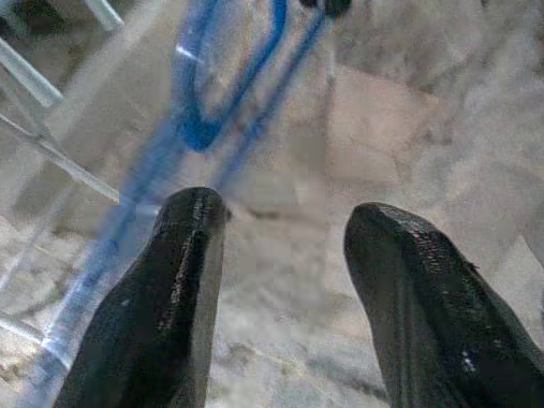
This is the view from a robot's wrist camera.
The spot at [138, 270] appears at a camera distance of 67 mm.
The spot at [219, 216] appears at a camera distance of 89 mm.
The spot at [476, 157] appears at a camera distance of 960 mm.
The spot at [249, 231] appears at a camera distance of 1012 mm.
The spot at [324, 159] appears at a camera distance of 1064 mm.
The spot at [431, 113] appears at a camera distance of 1052 mm.
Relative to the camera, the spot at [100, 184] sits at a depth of 945 mm.
